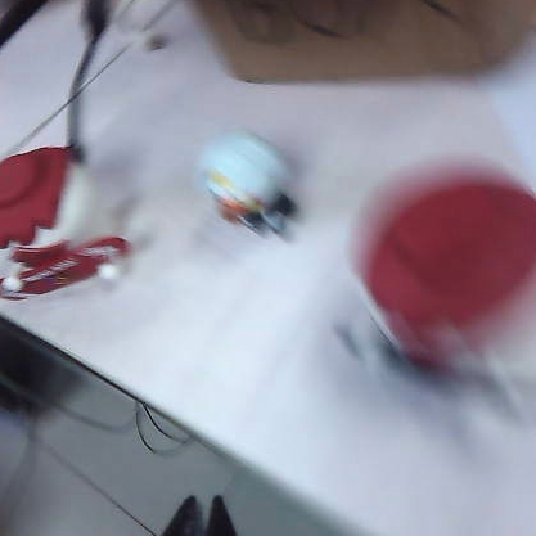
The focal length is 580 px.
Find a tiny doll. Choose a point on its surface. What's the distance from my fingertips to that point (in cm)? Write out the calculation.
Where the fingertips would meet: at (208, 504), depth ~ 9.6 cm
Tiny doll: at (250, 183), depth ~ 28.1 cm
Forward = object depth - fingertip depth = 28.1 - 9.6 = 18.5 cm
Right of the fingertips ~ 0.3 cm
Down from the fingertips ~ -8.2 cm
Straight-line distance = sqrt(forward**2 + right**2 + down**2) = sqrt(18.5**2 + 0.3**2 + (-8.2)**2) = 20.2 cm
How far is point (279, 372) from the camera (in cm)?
26.5
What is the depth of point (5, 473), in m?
1.341
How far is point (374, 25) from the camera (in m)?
0.309
